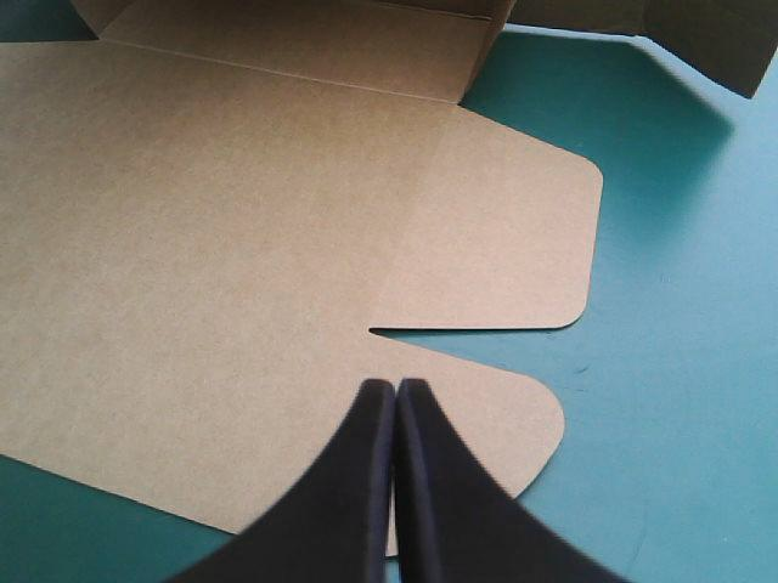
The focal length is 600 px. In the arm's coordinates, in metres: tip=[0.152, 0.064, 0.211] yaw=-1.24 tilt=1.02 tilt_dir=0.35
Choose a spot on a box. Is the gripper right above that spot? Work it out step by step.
Box: pixel (243, 219)
Going straight down, the gripper lands at: (393, 561)
Error right in the picture ≈ -0.082 m
Error up in the picture ≈ 0.164 m
Picture right, in the arm's axes = (cos(yaw), sin(yaw)) = (cos(-1.24), sin(-1.24)) = (0.325, -0.946)
Picture up, in the arm's axes = (-sin(yaw), cos(yaw)) = (0.946, 0.325)
Move = error right × picture right + error up × picture up = -0.082 × (0.325, -0.946) + 0.164 × (0.946, 0.325) = (0.128, 0.131) m
Goal = tip + move = (0.152, 0.064) + (0.128, 0.131) = (0.280, 0.195) m
Distance to move = √(0.128² + 0.131²) = 0.183 m
Lined up (within 0.02 m)? 0.183 ≥ 0.02, so no
